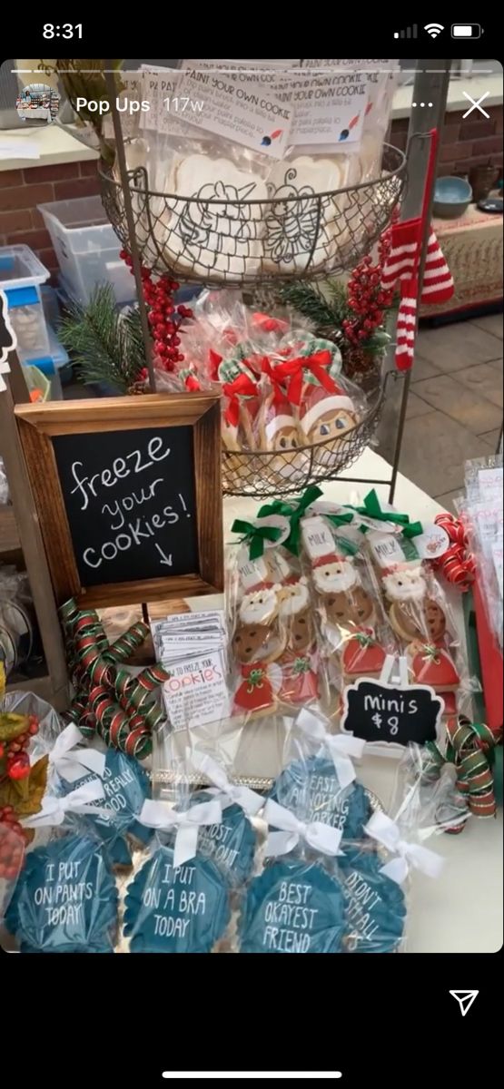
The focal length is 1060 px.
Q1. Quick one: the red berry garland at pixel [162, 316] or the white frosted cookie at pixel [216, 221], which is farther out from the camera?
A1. The red berry garland is further.

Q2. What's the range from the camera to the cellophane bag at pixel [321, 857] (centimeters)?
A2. Roughly 101.9cm from the viewpoint.

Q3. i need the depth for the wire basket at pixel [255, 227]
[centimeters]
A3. Close to 102.6cm.

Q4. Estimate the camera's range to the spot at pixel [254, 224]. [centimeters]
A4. About 102.3cm from the camera.

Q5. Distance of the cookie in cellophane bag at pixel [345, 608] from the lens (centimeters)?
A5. Maybe 120.1cm.

